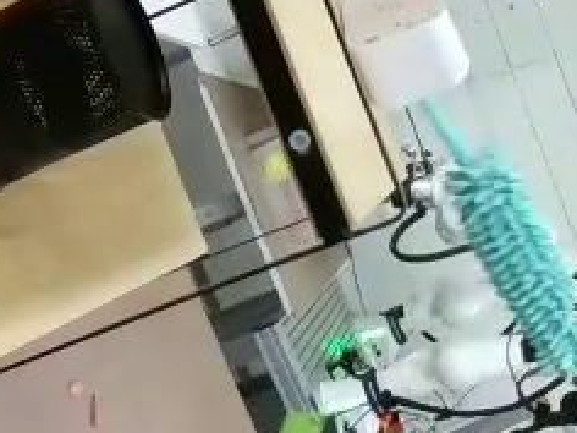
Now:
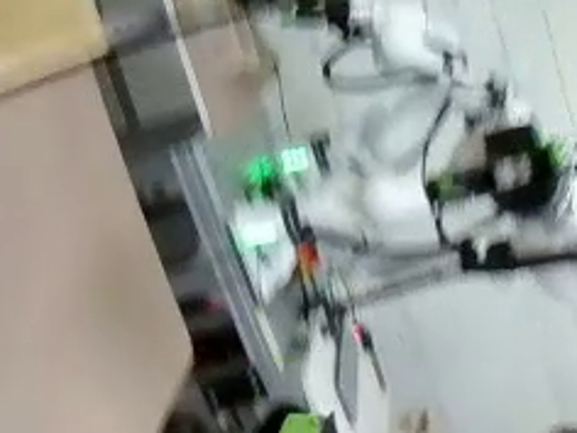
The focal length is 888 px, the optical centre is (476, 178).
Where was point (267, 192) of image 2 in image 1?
[348, 366]
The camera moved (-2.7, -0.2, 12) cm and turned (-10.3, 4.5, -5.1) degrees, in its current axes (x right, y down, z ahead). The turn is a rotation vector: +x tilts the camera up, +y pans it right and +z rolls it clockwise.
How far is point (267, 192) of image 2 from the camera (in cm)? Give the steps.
In image 1: (348, 366)
Lens distortion: small
With the camera's turn undone = (348, 366) rotated by (10.3, -4.5, 5.1) degrees = (270, 190)
Shift in x = 270 − 267 = 3 px, too small to triangulate
Depth ≈ 223.9 cm
